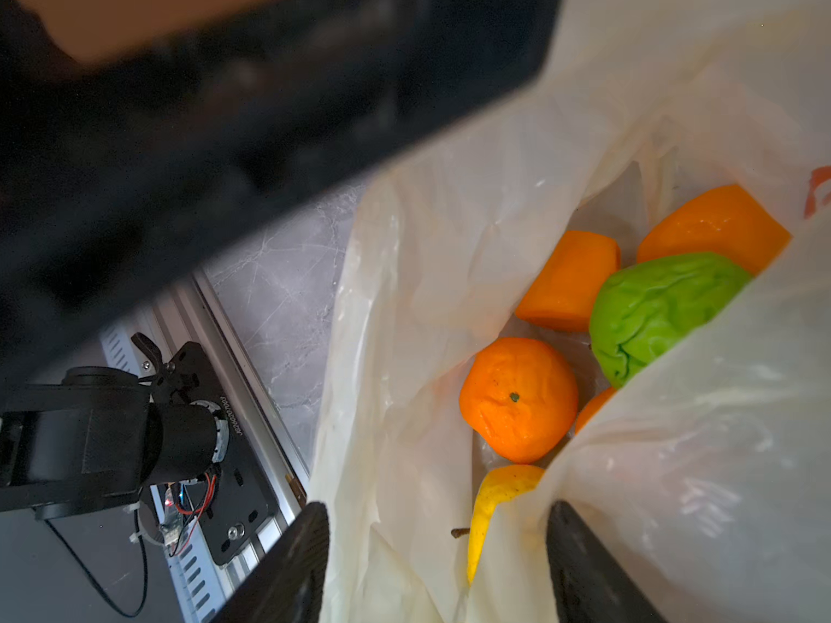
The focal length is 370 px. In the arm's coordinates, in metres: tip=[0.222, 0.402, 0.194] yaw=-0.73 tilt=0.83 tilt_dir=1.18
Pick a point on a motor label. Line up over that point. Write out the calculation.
Motor label: at (236, 429)
Going straight down, the gripper lands at: (508, 483)
Offset right in the image ~ -0.266 m
Offset up in the image ~ 0.025 m
Image right, in the arm's axes = (cos(yaw), sin(yaw)) = (cos(-0.73), sin(-0.73)) = (0.745, -0.667)
Image up, in the arm's axes = (-sin(yaw), cos(yaw)) = (0.667, 0.745)
Move = offset right * image right + offset up * image up = -0.266 * (0.745, -0.667) + 0.025 * (0.667, 0.745) = (-0.181, 0.196) m
New position = tip + move = (0.222, 0.402) + (-0.181, 0.196) = (0.041, 0.598) m
Distance to move = sqrt((-0.181)**2 + 0.196**2) = 0.267 m
Already lined up (within 0.02 m)? 0.267 >= 0.02, so no
